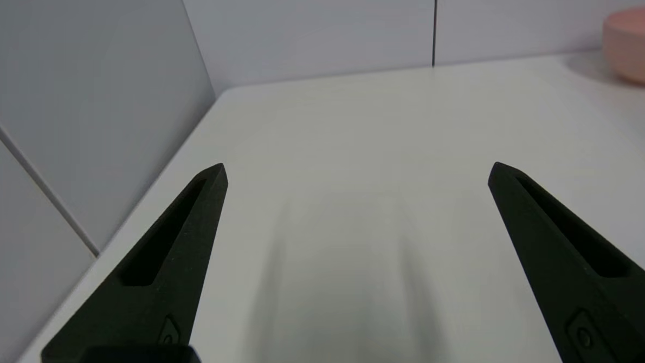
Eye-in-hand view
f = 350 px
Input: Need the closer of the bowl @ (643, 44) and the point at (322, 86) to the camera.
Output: The bowl @ (643, 44).
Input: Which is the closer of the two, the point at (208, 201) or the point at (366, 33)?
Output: The point at (208, 201).
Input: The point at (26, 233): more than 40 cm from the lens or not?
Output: Nope.
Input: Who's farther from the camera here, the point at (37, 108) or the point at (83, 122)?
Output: The point at (83, 122).
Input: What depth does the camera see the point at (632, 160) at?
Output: 33 cm.
